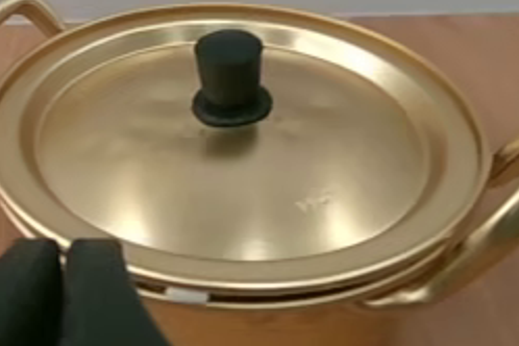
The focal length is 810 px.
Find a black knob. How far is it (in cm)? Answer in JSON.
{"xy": [230, 101], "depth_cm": 26.4}
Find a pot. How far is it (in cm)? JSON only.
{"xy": [286, 174], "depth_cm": 24.7}
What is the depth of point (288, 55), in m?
0.322
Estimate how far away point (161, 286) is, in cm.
21.4
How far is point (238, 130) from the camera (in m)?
0.264
